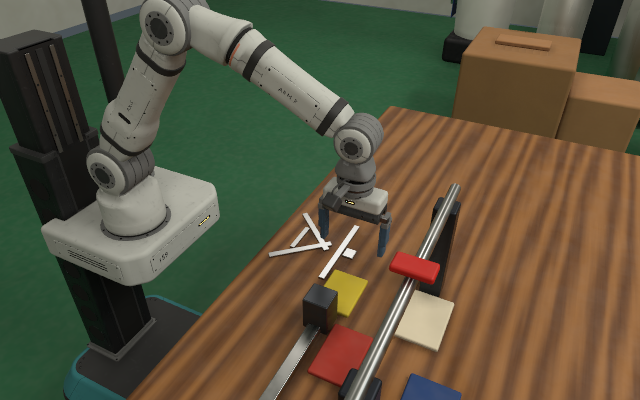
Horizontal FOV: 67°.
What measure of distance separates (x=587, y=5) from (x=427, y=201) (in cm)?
297.9

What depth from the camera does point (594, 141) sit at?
2.97 metres

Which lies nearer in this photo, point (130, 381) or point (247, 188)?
point (130, 381)

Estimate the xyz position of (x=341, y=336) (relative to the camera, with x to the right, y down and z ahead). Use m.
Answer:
(0.040, 0.256, 0.913)

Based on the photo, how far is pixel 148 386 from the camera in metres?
0.84

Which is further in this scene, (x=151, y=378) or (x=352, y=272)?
(x=352, y=272)

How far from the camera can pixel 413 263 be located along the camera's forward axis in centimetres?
73.2

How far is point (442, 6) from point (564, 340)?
5.47m

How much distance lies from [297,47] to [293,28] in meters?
0.63

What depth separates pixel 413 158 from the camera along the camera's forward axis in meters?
1.47

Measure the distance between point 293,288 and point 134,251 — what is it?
37.5 centimetres

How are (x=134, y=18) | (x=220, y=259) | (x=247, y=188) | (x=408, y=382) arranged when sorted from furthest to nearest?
(x=134, y=18) → (x=247, y=188) → (x=220, y=259) → (x=408, y=382)

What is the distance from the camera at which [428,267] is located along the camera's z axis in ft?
2.38

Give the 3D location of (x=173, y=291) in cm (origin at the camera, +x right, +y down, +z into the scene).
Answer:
(-63.3, 39.6, 210.5)

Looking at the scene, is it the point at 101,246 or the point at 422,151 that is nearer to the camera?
the point at 101,246

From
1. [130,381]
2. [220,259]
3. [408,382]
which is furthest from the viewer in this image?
[220,259]

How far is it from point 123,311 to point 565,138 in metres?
2.74

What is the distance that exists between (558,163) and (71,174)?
4.382 ft

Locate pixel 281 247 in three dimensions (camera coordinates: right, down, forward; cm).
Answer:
(-9.0, 11.1, 113.2)

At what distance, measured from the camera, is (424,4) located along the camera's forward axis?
18.869 ft

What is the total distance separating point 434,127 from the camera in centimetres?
163.1

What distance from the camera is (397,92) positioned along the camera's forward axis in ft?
12.67

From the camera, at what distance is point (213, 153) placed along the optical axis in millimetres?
3068
